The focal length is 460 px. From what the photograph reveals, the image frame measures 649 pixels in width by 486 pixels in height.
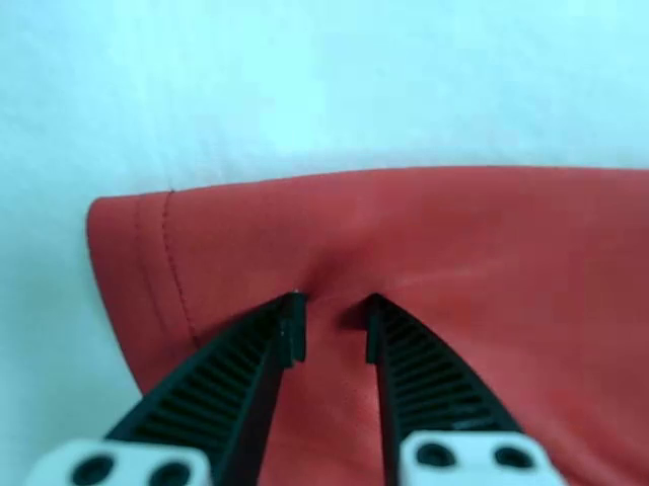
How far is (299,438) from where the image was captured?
0.495ft

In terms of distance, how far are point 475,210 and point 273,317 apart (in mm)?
66

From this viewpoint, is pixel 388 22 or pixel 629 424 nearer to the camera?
pixel 388 22

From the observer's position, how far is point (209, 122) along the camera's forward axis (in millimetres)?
130

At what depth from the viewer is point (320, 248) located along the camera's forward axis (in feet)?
0.432

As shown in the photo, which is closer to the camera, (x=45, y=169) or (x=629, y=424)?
(x=45, y=169)

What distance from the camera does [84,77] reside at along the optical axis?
0.393ft

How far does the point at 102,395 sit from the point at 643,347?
17.8 cm

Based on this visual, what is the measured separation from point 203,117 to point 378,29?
5.5 centimetres

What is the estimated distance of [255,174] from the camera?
0.136m

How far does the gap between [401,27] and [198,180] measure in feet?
0.235

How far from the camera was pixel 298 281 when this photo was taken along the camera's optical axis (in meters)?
0.136

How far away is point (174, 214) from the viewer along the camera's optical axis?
12.7 centimetres

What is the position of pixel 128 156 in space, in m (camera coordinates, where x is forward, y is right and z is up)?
(0.130, -0.055, 0.025)

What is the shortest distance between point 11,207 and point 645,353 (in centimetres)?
20.1

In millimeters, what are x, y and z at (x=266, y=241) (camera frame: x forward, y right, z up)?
(131, -17, 1)

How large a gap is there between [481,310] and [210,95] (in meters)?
0.105

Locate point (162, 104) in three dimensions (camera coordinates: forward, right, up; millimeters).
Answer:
(127, -45, 39)

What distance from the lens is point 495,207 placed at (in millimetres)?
135

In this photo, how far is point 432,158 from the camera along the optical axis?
5.54 inches
